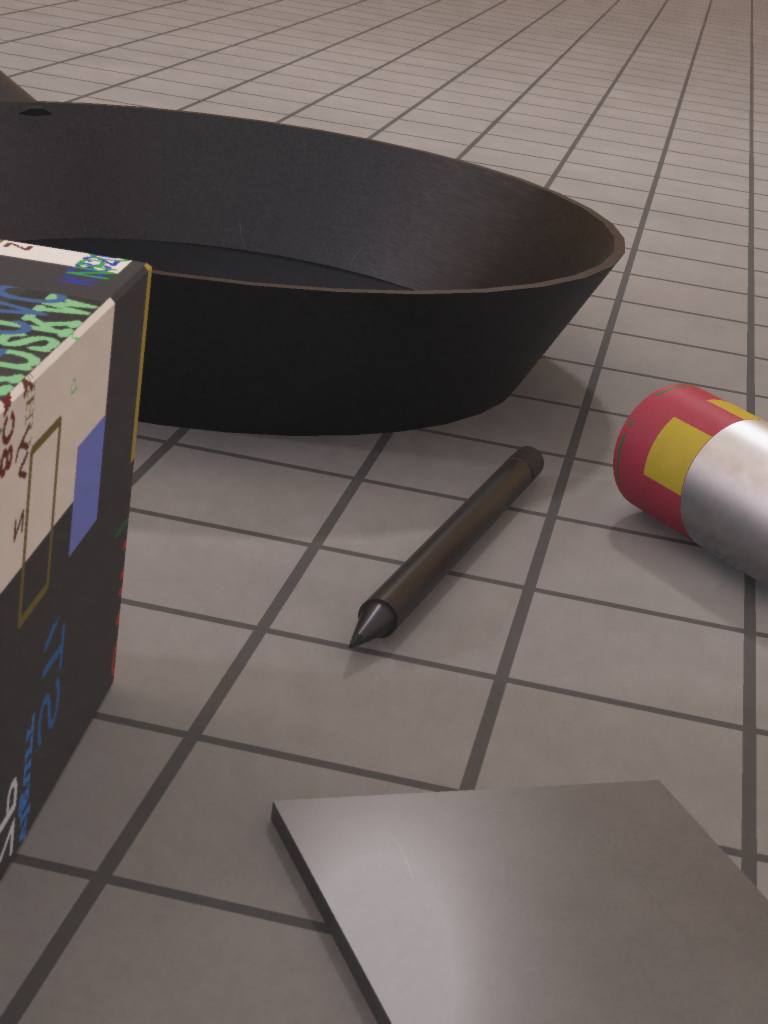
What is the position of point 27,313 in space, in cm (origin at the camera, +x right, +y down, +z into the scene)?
(-5.1, -2.9, 26.5)

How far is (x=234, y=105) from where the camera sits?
0.96 meters

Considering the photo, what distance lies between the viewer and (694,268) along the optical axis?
2.422 ft

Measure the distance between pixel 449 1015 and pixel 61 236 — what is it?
0.43 meters

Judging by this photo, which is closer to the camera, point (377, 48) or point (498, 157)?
point (498, 157)

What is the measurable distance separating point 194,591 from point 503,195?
0.920ft

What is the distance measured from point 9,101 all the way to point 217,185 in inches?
3.00

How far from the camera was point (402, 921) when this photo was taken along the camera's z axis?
0.876ft

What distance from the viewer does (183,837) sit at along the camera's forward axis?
0.29 m

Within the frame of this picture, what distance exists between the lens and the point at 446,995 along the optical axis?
25.2 centimetres

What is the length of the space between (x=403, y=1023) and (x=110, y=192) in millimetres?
441

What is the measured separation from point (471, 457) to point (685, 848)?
19.5 centimetres

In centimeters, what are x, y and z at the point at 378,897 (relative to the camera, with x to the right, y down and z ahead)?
(-0.1, 5.7, 27.2)

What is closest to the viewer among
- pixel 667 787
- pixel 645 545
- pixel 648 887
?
pixel 648 887

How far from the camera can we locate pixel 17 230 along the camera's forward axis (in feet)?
2.01

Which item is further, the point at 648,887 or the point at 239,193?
the point at 239,193

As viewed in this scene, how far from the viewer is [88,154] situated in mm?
634

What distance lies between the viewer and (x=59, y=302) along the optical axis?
27.3 centimetres

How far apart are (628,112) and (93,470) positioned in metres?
0.92

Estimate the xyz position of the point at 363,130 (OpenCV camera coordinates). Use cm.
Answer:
(-1.1, -19.6, 94.6)

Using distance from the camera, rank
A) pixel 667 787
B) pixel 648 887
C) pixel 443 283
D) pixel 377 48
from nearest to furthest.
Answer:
pixel 648 887 < pixel 667 787 < pixel 443 283 < pixel 377 48

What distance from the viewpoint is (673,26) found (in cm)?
177.8
